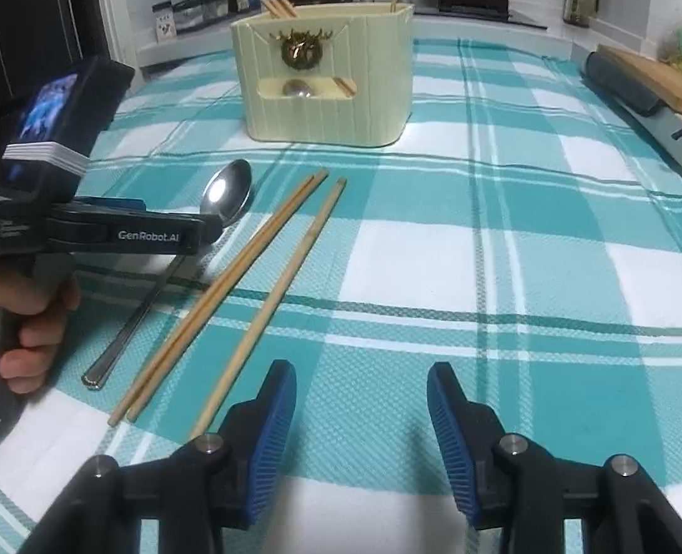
(1) Do you think the spot at (433, 177) or the spot at (655, 255) is closer to the camera? Use a full sentence.
Solution: Of the spot at (433, 177) and the spot at (655, 255), the one in front from the camera's view is the spot at (655, 255).
(2) How far is the spot at (132, 291) from where the picture was taken? Give it in inches. Roughly is fine. Use a full sentence.
Solution: The spot at (132, 291) has a depth from the camera of 9 inches.
(3) Say which is nearer to the lens: the spot at (270, 517) or the spot at (593, 153). Use a full sentence.
Solution: Comparing the spot at (270, 517) with the spot at (593, 153), the nearer to the camera is the spot at (270, 517).
(4) how far away is the spot at (36, 263) from the camera in this shot
Give it in inches. Roughly is fine. Use a full sentence.
Solution: From where the picture was taken, the spot at (36, 263) is about 5 inches away.
(5) What is the true 3D distance from the spot at (661, 411) to the spot at (655, 255)? Give it in inches. Roughly is fine. Reply in plain English.
Solution: Straight-line distance, the spot at (661, 411) to the spot at (655, 255): 5 inches.
